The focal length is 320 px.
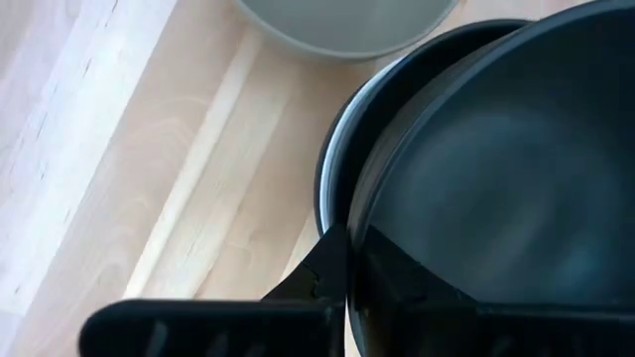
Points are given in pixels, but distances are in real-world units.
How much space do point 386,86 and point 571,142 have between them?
83 mm

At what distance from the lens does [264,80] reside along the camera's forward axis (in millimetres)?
228

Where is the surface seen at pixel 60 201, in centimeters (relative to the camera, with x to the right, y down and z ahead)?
(-16.6, 1.3, 20.2)

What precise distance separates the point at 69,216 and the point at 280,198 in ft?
0.44

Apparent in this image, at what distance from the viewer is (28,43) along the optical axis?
0.20 m

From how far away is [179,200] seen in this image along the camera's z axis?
0.22 metres

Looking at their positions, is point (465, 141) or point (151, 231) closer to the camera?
point (465, 141)

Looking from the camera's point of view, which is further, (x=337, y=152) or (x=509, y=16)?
(x=509, y=16)

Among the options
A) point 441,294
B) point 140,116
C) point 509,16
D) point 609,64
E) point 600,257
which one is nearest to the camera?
point 441,294

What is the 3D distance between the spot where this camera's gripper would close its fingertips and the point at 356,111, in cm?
5.3

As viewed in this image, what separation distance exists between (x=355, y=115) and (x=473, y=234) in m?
0.08

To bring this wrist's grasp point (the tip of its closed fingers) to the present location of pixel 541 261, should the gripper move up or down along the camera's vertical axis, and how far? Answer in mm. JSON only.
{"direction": "down", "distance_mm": 19}

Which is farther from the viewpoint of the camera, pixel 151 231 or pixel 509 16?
pixel 509 16

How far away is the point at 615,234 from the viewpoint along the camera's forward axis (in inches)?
5.57

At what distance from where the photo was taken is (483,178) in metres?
0.14

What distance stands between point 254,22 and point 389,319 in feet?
0.49

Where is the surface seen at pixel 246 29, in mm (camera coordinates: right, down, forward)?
(-52, -107, 224)

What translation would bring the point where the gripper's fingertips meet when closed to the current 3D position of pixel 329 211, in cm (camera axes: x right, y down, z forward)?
(-0.6, -0.6, 2.6)

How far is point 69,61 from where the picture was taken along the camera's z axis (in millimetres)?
200

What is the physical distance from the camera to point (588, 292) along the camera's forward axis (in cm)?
14.8

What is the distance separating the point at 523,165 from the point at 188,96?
201 mm

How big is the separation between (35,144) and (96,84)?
5.2 cm

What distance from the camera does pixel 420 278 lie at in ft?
0.22

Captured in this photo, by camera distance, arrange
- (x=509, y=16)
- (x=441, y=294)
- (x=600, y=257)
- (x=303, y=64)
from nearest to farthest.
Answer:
(x=441, y=294) → (x=600, y=257) → (x=303, y=64) → (x=509, y=16)

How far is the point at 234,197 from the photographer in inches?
8.91

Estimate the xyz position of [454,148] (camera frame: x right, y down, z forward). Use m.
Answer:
(0.057, -0.014, 0.135)

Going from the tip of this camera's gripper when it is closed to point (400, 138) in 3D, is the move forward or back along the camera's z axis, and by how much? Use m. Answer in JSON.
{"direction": "back", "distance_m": 0.021}
